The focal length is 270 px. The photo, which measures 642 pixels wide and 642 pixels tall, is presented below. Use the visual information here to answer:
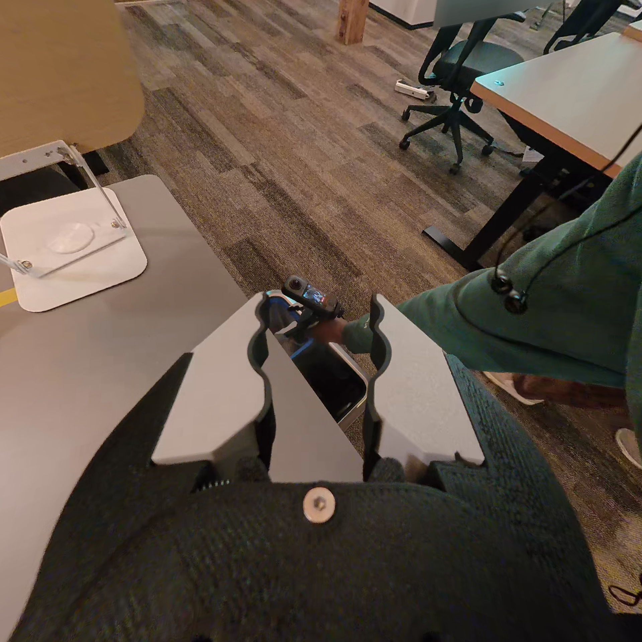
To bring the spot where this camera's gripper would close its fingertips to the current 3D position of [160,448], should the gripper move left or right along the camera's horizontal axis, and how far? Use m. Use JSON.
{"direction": "left", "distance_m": 0.038}

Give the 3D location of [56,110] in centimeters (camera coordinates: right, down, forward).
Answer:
(-27.2, -21.7, 27.7)

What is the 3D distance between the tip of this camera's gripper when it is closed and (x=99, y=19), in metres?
0.348

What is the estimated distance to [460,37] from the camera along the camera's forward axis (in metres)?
3.049

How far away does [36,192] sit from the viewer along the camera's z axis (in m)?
0.662

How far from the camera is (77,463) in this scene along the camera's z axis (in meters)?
0.300

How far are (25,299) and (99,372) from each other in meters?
0.164

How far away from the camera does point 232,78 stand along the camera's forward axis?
207.2 centimetres

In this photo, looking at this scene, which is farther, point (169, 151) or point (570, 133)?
point (169, 151)

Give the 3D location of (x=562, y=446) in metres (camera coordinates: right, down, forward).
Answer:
(0.942, 0.489, 1.049)

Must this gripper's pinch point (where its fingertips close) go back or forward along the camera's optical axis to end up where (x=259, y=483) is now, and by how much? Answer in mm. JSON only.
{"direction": "back", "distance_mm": 98}

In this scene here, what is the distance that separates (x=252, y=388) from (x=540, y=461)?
7.3 centimetres

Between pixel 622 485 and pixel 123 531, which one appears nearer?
pixel 123 531

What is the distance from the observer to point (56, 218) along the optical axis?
44.1 centimetres

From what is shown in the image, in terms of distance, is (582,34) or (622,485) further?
(582,34)

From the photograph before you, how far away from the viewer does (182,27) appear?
240.1 cm

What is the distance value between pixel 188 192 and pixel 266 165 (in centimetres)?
49.5

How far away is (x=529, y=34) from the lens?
10.520 ft

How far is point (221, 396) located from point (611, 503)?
5.037 ft

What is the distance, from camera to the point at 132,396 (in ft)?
1.111

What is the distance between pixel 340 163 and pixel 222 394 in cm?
194.7

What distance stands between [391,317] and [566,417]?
1450 millimetres

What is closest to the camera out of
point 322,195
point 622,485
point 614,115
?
point 614,115

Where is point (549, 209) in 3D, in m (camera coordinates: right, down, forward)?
(1.461, -0.714, 1.719)

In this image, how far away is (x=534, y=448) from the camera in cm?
6.4

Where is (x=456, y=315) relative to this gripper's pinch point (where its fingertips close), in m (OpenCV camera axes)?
(0.165, 0.007, 0.176)

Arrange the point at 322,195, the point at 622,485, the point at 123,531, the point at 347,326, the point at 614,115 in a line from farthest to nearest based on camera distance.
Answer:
1. the point at 322,195
2. the point at 622,485
3. the point at 614,115
4. the point at 347,326
5. the point at 123,531
